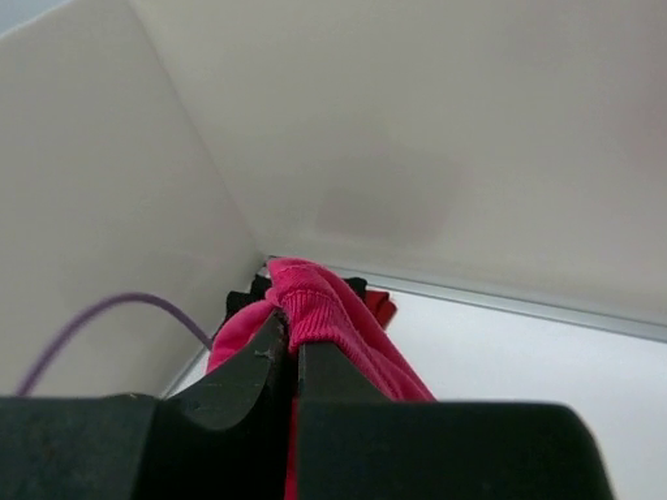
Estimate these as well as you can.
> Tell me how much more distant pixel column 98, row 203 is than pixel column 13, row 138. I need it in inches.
4.3 inches
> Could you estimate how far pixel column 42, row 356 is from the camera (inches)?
27.4 inches
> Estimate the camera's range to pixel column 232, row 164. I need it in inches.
35.1 inches
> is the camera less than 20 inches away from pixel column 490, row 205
No
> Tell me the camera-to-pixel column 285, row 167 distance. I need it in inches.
32.6 inches
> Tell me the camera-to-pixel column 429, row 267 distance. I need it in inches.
32.5 inches
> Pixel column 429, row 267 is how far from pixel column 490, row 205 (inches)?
7.2 inches
